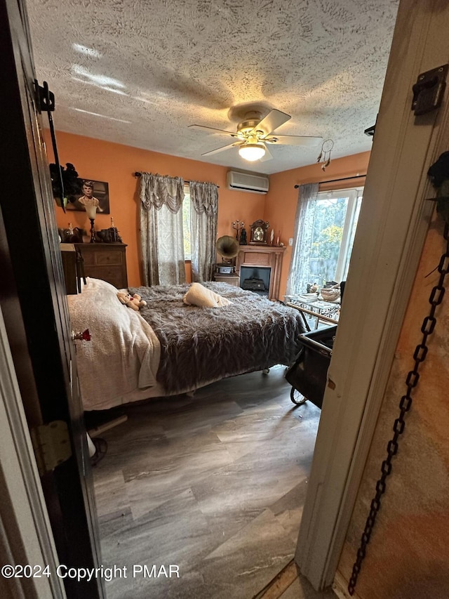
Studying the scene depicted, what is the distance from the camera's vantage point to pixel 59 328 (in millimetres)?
486

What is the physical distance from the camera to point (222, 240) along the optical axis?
4262 mm

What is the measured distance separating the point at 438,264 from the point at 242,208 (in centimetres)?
447

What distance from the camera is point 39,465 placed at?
43 cm

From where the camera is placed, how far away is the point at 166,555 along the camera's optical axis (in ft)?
3.61

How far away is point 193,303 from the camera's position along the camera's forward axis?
2.45m

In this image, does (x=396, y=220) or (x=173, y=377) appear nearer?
(x=396, y=220)

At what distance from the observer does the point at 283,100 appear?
207 centimetres

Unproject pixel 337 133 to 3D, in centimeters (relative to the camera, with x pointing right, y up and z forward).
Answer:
(127, 187, 270)

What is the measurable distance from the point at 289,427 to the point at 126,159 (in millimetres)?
3894

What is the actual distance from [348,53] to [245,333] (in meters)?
1.99

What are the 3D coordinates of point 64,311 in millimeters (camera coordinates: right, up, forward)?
(-471, -35, 708)

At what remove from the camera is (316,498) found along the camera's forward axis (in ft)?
3.04

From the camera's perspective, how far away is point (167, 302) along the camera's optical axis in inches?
99.7

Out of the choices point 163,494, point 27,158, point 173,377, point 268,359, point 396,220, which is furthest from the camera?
point 268,359

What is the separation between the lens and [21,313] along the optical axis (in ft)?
1.28

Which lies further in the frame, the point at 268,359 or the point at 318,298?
the point at 318,298

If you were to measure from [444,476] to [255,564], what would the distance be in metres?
0.97

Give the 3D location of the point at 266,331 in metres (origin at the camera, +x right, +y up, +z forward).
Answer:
(0.36, -0.28, 2.08)

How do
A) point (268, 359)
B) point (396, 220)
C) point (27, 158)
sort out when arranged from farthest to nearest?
point (268, 359), point (396, 220), point (27, 158)

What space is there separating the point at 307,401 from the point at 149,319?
1.58 metres

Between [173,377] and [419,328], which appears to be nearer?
[419,328]

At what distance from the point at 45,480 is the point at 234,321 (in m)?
1.66
